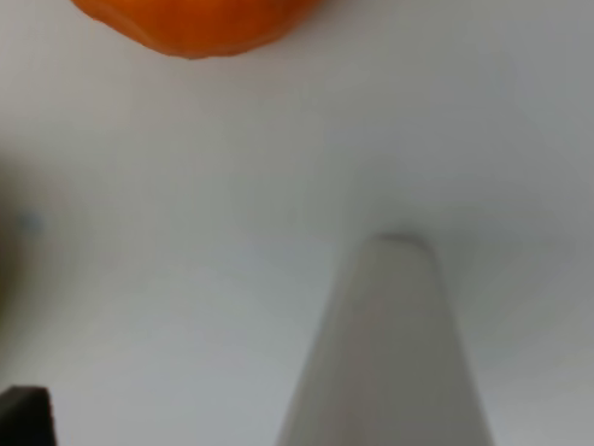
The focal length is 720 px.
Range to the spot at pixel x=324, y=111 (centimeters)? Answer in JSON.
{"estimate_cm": 21.4}
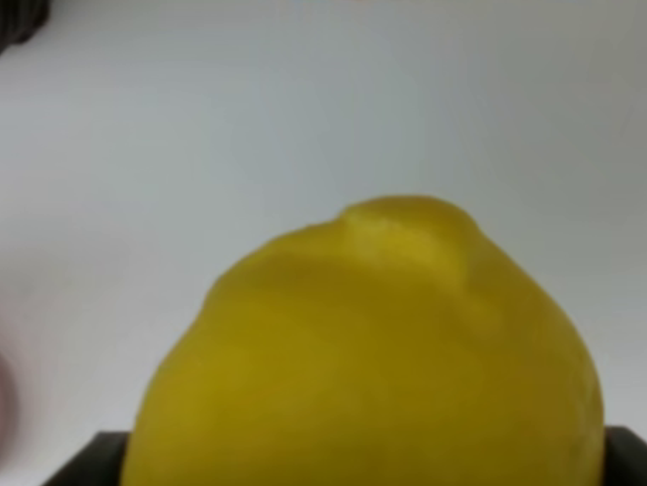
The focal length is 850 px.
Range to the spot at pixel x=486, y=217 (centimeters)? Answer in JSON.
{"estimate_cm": 21.2}
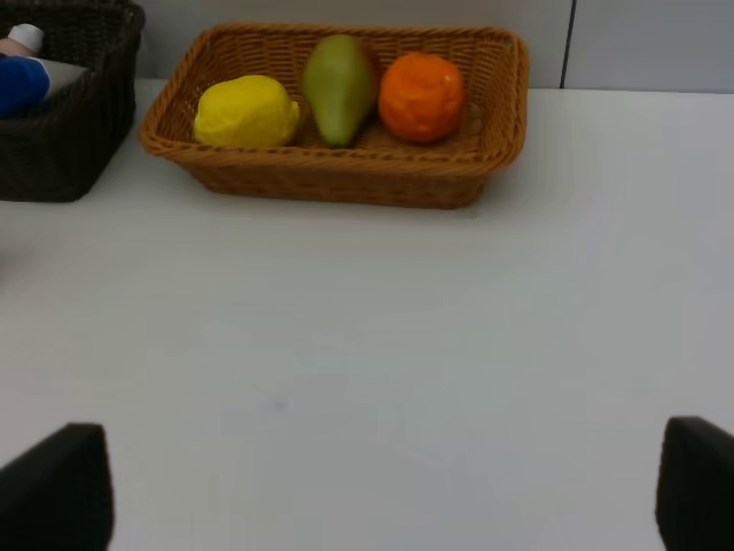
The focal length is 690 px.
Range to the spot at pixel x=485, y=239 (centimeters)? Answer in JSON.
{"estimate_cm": 53.6}
